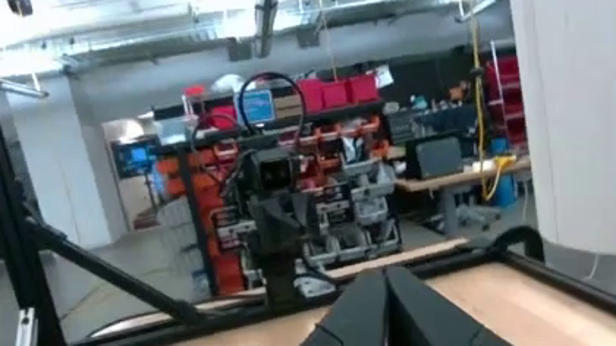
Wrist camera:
Depth of the spot at (404, 159) from the viewer?
A: 248 cm B: 453 cm C: 829 cm
A
Measure how far the spot at (404, 159) and the spot at (443, 19) are from each other.
A: 608 cm B: 280 cm
B
Compare the depth of the spot at (126, 87) and the spot at (443, 138); which is closer to the camera?
A: the spot at (443, 138) B: the spot at (126, 87)
A
Is distance camera to the spot at (443, 19) smaller than 220 cm?
A: No B: Yes
A
Determine the distance from the spot at (126, 87) to the spot at (263, 46).
A: 145 cm B: 81 cm C: 261 cm
A
distance from camera to the spot at (94, 107)?
A: 295 cm B: 836 cm C: 497 cm D: 175 cm
C
